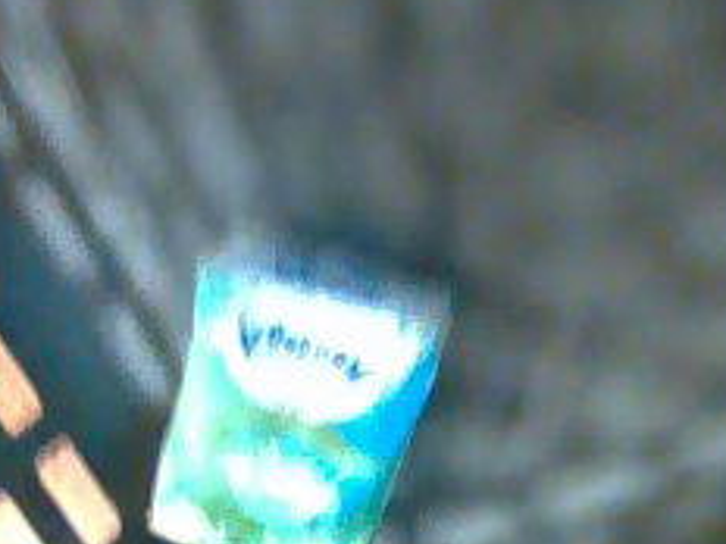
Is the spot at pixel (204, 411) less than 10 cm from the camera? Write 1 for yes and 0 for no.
0
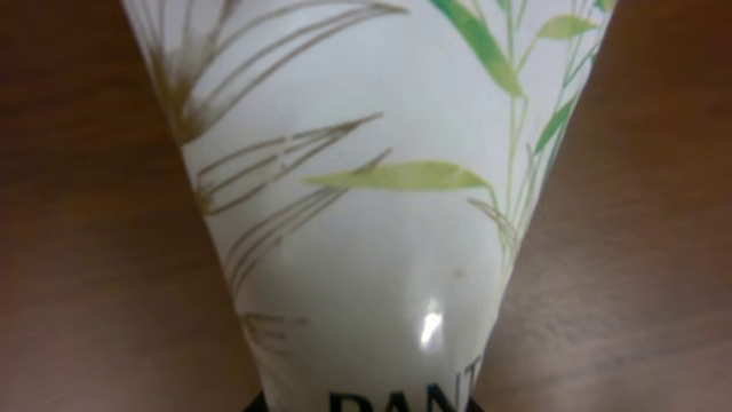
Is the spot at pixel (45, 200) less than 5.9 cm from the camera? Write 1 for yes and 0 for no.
0
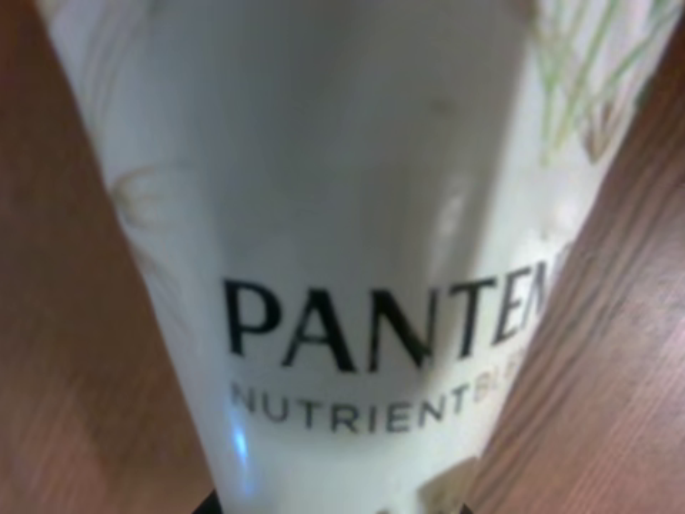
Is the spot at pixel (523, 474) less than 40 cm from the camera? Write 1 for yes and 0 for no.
1
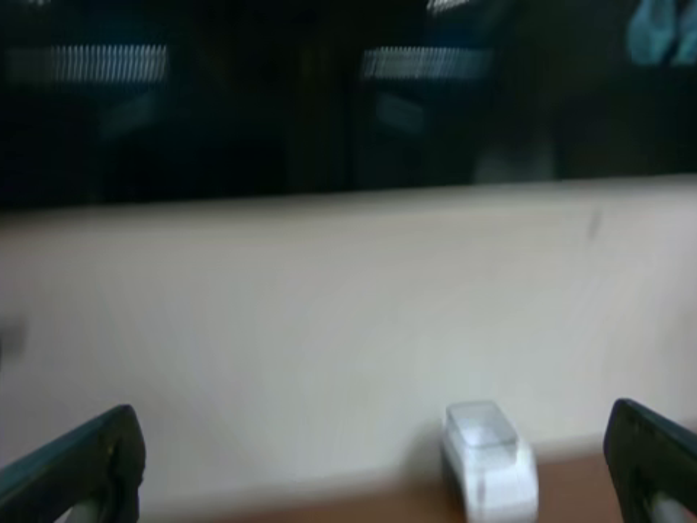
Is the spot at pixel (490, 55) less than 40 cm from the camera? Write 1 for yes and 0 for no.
0
